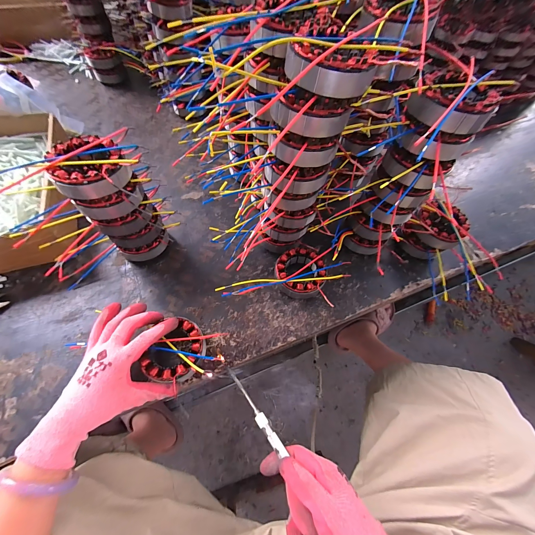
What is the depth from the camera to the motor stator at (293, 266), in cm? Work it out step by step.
Edges: (300, 246), (300, 299)
Physical span across the line of sight ≈ 9.1 cm
Span in the image = 299 - 246 = 53 px
Focal length ≈ 250 px
Distance from the camera = focal length * physical span / span in the image = 250 * 9.1 / 53 = 42.9 cm
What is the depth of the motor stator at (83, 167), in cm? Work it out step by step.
Edges: (47, 171), (132, 171)
Physical span across the line of sight ≈ 10.5 cm
Span in the image = 132 - 47 = 85 px
Distance from the camera = focal length * physical span / span in the image = 250 * 10.5 / 85 = 30.9 cm
